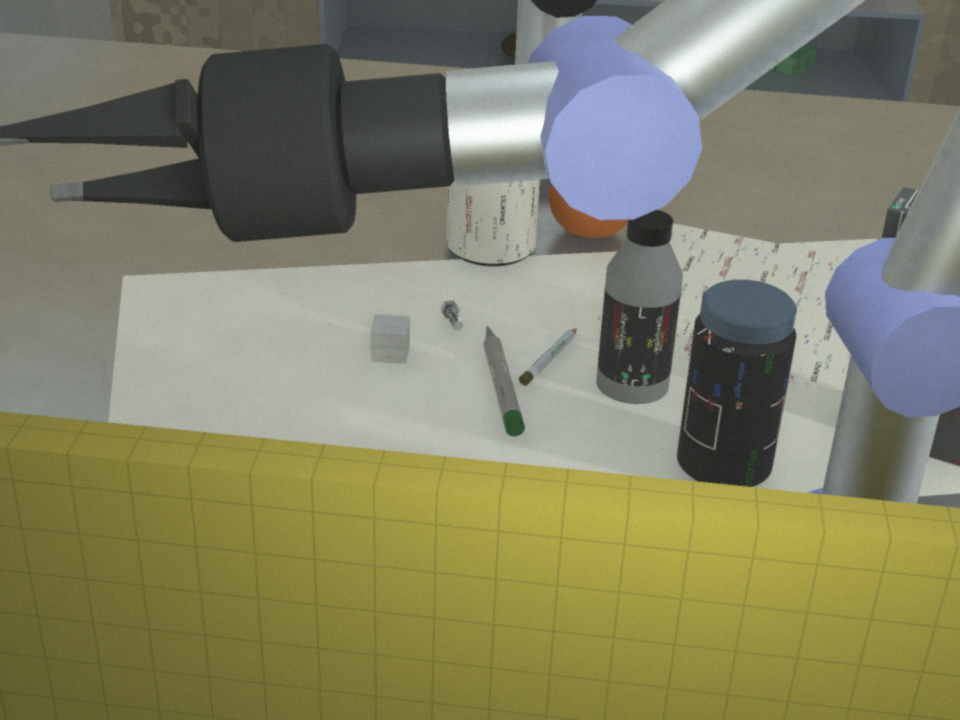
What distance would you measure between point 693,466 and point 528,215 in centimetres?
31.0

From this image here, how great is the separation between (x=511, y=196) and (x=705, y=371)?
0.303 metres

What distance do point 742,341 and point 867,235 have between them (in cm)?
42.5

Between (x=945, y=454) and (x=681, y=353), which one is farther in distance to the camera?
(x=681, y=353)

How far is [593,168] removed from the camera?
1.960 ft

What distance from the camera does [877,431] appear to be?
29.49 inches

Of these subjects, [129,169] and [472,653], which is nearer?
[472,653]

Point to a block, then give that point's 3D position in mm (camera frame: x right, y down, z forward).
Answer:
[390, 339], at (-64, -15, 998)

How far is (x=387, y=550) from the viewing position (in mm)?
476

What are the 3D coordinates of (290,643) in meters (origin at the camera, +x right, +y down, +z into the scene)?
(-0.068, 0.102, 0.506)

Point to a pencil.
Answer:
(547, 357)

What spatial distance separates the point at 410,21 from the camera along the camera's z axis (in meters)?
2.360

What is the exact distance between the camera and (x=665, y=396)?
3.232ft

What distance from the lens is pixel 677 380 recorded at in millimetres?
1003

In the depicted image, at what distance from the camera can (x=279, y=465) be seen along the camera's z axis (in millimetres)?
470

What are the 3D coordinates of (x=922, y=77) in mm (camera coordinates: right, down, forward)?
(1107, -706, 3500)

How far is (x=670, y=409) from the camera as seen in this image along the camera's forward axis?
3.188 feet

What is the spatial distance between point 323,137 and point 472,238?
53.7cm

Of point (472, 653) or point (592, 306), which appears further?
point (592, 306)
